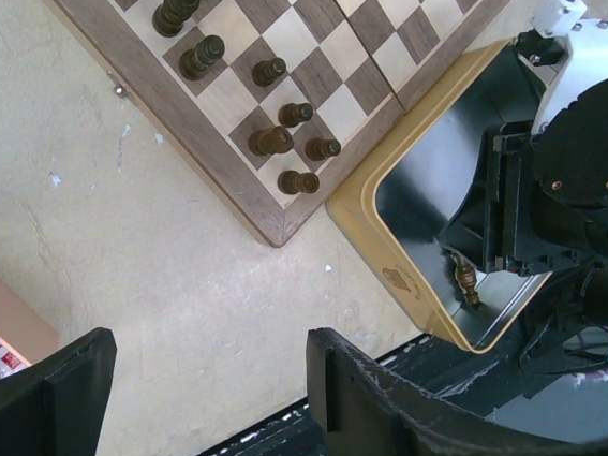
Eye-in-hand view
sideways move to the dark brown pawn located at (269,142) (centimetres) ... 2.5 right
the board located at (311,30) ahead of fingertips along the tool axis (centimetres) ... 23.6
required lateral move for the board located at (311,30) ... right
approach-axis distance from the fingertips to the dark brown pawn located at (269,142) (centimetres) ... 15.9
